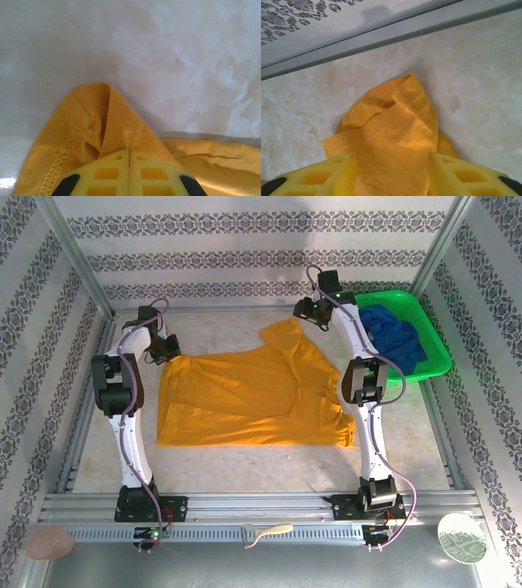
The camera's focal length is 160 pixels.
Is the sleeve near (391, 122) within a radius of 0.15 metres around the gripper fingertips? (yes/no)
Yes
